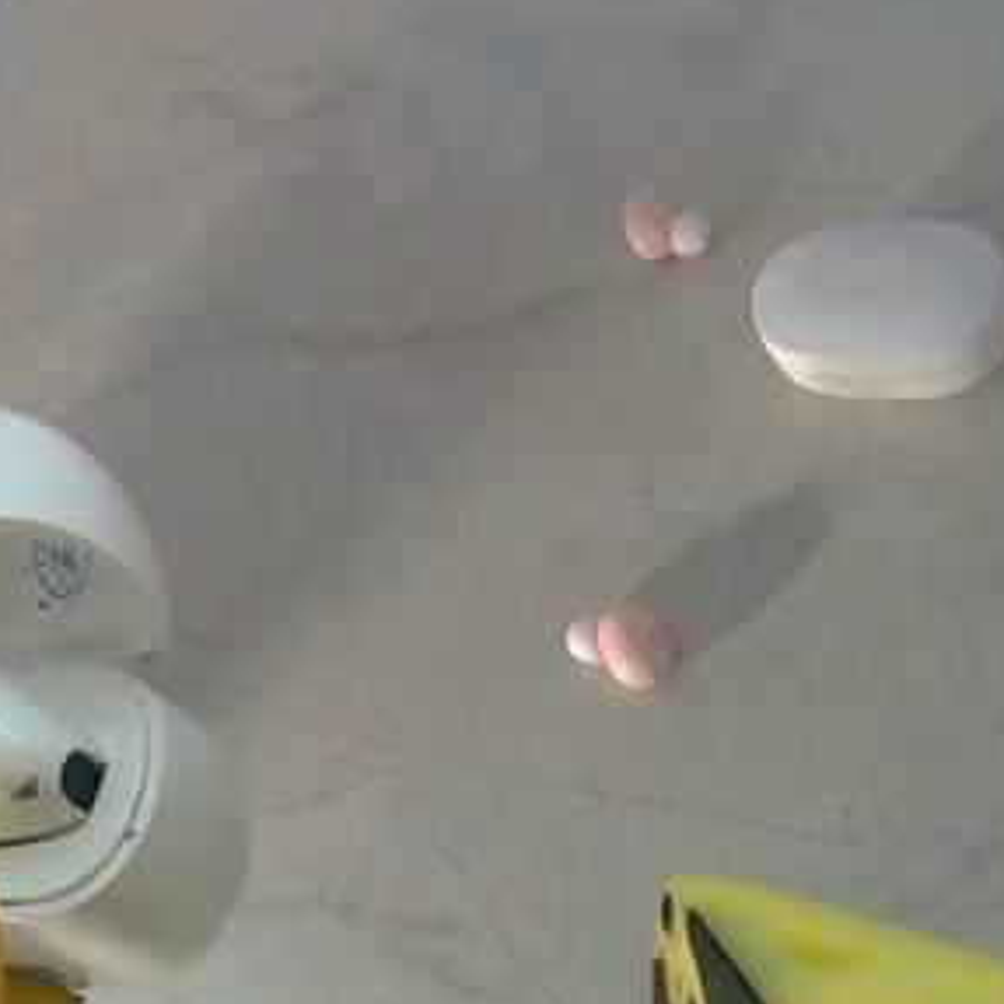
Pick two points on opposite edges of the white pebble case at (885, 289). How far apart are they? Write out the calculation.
Physical size ≈ 4.4 cm
Opposite edges: (885, 222), (885, 400)
Size in the image = 400 − 222 = 178 px
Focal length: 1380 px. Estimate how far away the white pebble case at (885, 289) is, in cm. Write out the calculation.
Distance = focal length × physical size ÷ size in the image = 1380 × 4.4 ÷ 178 = 34.1 cm
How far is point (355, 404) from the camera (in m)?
0.440
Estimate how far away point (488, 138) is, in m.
0.470
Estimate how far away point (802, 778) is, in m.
0.303
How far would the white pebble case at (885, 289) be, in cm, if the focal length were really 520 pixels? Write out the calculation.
Distance = focal length × physical size ÷ size in the image = 520 × 4.4 ÷ 178 = 12.9 cm
